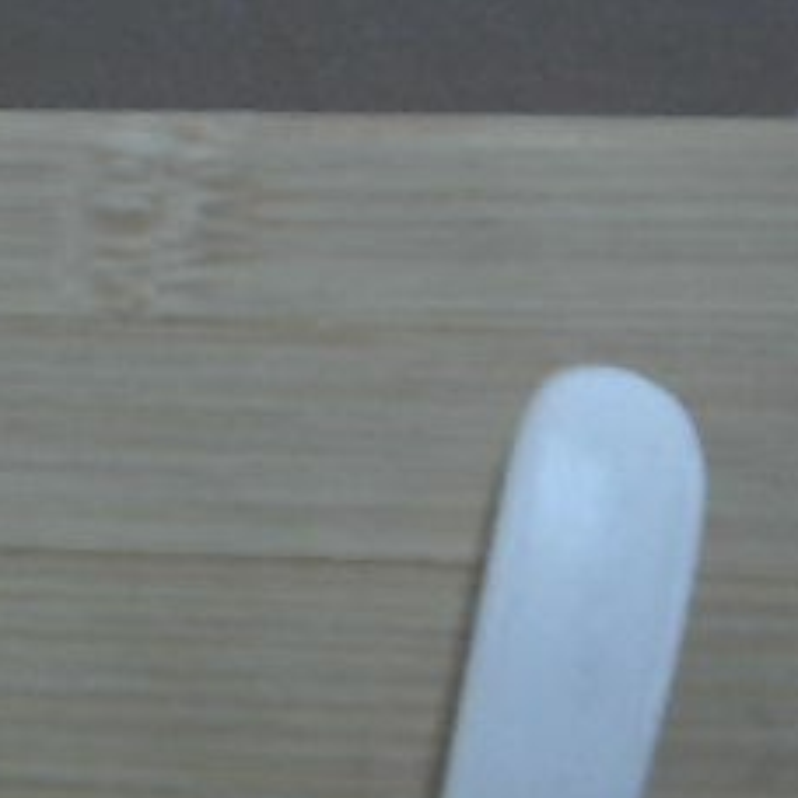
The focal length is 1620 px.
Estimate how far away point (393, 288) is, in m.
0.146
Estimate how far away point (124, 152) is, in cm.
14.8
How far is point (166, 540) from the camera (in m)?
0.148
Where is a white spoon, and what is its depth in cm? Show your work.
Location: (593, 554)
Edge pixels: (460, 705), (652, 746)
Apparent size = sqrt((652 - 460)**2 + (746 - 705)**2) = 196 px
Actual size ~ 1.7 cm
Distance from the camera = focal length * actual size / apparent size = 1620 * 1.7 / 196 = 14.1 cm
